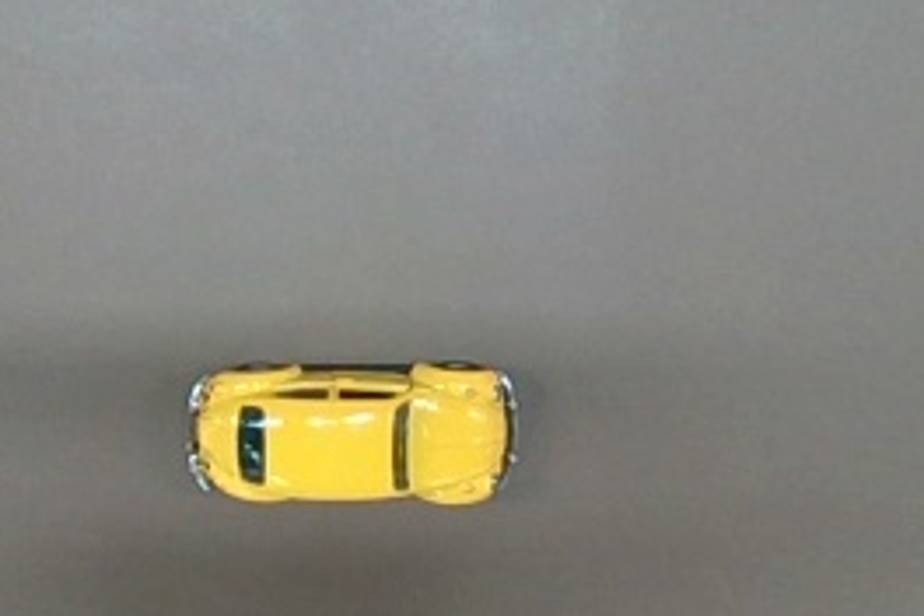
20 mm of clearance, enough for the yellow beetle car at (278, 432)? no
